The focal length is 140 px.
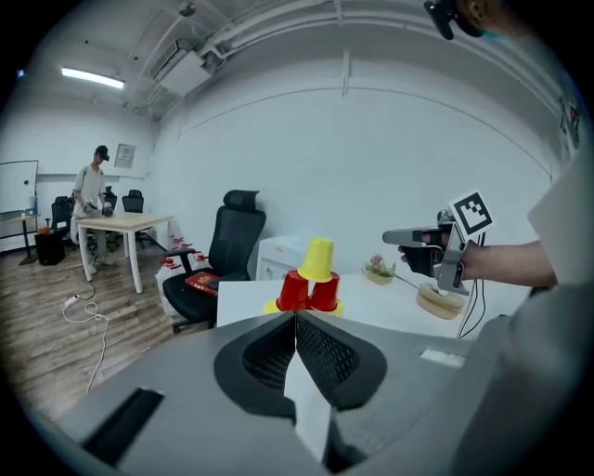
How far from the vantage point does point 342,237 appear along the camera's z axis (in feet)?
3.177

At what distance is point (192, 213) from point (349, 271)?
1973 mm

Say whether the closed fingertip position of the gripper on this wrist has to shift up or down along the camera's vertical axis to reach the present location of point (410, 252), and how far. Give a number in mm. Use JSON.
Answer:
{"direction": "up", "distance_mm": 25}

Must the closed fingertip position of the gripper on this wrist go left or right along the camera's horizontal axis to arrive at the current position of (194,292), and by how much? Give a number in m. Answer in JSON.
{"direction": "left", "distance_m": 0.695}

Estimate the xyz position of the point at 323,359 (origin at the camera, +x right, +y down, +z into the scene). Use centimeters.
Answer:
(1.7, 7.4, 7.0)

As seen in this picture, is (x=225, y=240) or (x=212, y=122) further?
(x=212, y=122)

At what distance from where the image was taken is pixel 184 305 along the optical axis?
2.173 ft

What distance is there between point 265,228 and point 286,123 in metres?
0.955

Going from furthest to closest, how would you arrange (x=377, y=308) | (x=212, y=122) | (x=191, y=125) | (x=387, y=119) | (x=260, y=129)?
(x=191, y=125), (x=212, y=122), (x=260, y=129), (x=387, y=119), (x=377, y=308)

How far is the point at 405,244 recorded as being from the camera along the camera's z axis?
20.0cm

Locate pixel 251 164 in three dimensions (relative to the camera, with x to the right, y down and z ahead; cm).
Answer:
(-42.1, -70.0, 119.5)

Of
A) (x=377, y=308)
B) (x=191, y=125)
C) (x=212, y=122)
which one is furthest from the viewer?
(x=191, y=125)

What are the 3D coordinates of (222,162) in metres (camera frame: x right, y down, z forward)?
(-0.814, -0.845, 1.337)

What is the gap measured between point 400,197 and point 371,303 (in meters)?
0.731

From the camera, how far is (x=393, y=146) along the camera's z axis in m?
0.758

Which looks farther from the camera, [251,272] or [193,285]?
[251,272]

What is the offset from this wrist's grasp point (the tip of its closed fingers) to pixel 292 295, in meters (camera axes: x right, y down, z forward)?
(-0.014, 0.062, 0.165)

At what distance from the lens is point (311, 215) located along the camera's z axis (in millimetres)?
1035

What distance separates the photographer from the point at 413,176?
2.416 ft

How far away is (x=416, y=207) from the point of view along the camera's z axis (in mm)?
756

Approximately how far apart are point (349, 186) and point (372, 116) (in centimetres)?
59.6

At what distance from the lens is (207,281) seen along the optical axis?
88.7 cm

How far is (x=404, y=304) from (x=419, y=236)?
0.501 metres

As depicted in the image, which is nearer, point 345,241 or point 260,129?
point 345,241

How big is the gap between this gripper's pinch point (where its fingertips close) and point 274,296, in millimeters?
383

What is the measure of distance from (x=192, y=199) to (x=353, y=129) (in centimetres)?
198.3

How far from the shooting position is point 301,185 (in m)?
1.040
